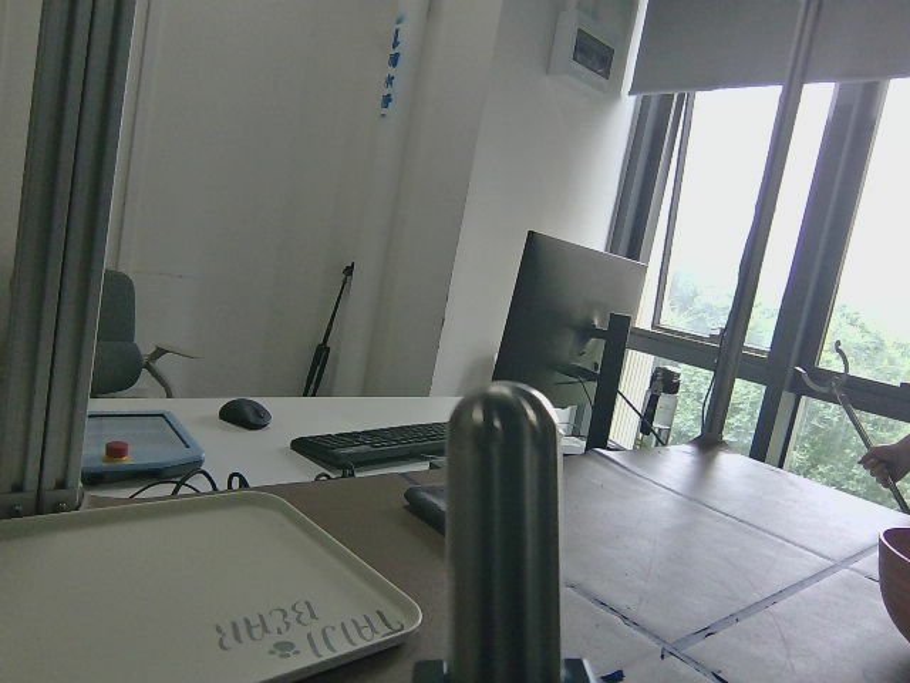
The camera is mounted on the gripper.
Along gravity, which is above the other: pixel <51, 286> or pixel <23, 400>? Pixel <51, 286>.
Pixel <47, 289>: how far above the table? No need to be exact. Approx. 20 cm.
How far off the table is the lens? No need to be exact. Approx. 29 cm.
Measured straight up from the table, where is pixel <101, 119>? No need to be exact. Approx. 34 cm.
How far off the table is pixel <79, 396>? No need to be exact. Approx. 11 cm.
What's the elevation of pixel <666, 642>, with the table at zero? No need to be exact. Approx. 0 cm.
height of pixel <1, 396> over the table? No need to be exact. Approx. 11 cm.
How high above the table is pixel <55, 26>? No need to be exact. Approx. 40 cm.
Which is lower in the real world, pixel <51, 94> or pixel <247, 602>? Pixel <247, 602>.
